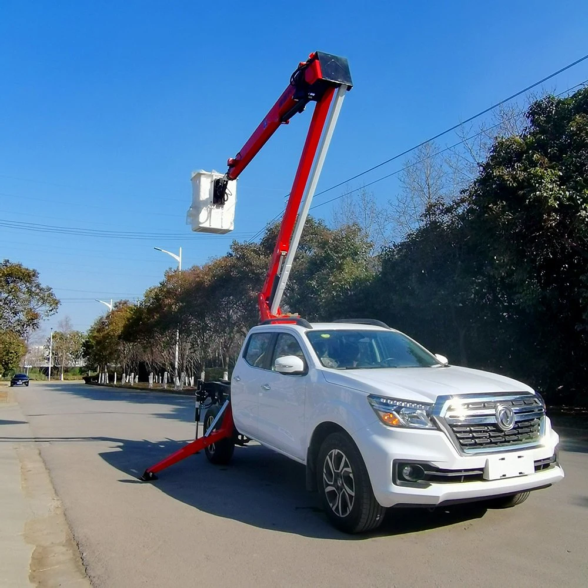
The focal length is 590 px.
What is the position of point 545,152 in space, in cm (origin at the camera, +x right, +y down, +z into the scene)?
(575, -324, 1348)

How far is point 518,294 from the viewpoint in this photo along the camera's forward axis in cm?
1297

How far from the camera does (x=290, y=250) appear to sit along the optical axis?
8758 mm

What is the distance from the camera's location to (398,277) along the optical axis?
17.2 m

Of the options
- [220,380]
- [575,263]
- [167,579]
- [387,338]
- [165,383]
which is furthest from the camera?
[165,383]

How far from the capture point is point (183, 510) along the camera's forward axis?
6.08m

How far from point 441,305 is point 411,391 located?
11254 millimetres

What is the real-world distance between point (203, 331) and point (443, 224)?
18.2m

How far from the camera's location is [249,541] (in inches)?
196

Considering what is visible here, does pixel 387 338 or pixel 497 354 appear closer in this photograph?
pixel 387 338

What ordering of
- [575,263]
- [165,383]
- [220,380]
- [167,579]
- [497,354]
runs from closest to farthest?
1. [167,579]
2. [220,380]
3. [575,263]
4. [497,354]
5. [165,383]

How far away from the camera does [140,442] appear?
10930 millimetres

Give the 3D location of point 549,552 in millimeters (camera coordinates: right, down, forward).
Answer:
(1990, 2013, 4586)

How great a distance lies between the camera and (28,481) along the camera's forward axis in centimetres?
793

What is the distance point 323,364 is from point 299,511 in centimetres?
149

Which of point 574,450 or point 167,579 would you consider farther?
point 574,450

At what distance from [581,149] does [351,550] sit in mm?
11082

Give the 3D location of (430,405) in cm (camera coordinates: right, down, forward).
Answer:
(107, 88, 463)

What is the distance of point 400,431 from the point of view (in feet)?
15.1

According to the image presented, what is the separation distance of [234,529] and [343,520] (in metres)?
1.04

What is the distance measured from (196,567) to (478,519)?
8.43ft

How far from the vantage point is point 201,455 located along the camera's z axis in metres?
9.14
